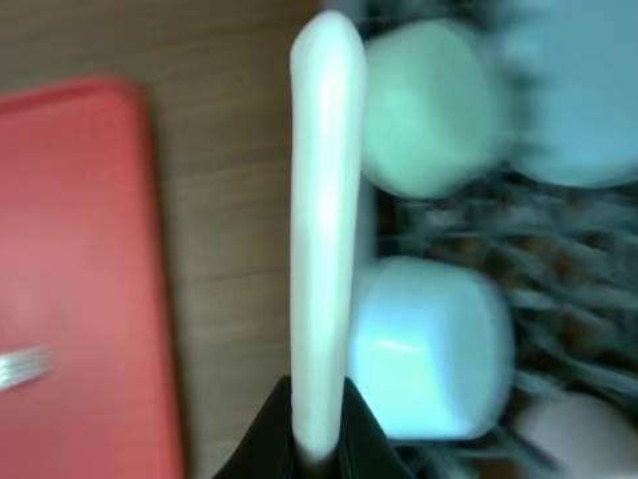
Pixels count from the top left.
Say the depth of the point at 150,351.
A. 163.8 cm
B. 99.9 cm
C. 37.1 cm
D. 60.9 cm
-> C. 37.1 cm
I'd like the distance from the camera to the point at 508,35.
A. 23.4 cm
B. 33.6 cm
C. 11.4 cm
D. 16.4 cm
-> B. 33.6 cm
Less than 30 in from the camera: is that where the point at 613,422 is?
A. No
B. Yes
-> B. Yes
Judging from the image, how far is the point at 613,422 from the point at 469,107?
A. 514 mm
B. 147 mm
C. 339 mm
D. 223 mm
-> D. 223 mm
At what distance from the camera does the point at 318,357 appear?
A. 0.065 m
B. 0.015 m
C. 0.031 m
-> A. 0.065 m
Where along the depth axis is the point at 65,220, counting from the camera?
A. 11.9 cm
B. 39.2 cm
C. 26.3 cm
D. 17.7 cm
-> B. 39.2 cm
